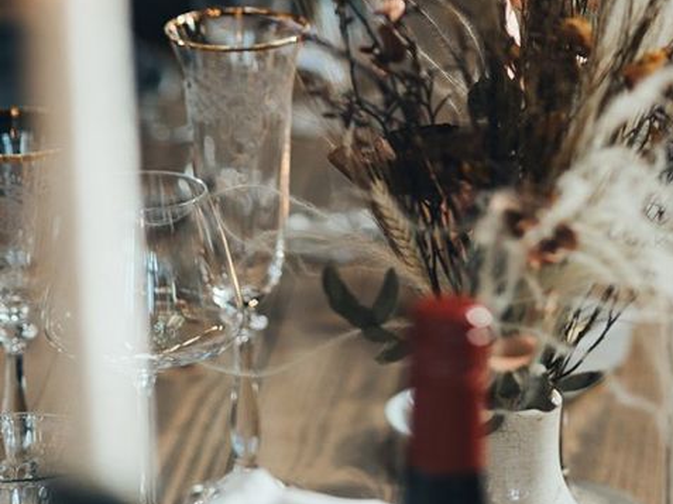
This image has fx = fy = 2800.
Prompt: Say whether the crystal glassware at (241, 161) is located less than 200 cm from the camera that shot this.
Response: Yes.

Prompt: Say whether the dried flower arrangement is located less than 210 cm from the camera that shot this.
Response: Yes.

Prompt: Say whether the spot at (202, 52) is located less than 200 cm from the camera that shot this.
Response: Yes.

